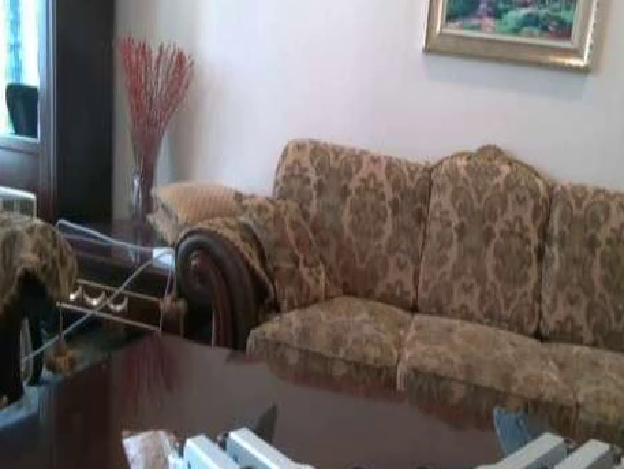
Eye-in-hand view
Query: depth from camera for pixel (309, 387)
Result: about 103.7 centimeters
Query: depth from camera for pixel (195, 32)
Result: about 266.6 centimeters
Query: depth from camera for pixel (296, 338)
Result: about 155.3 centimeters
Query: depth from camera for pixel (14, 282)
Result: about 125.2 centimeters
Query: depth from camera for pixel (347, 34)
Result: about 241.3 centimeters
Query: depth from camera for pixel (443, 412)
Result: about 98.8 centimeters
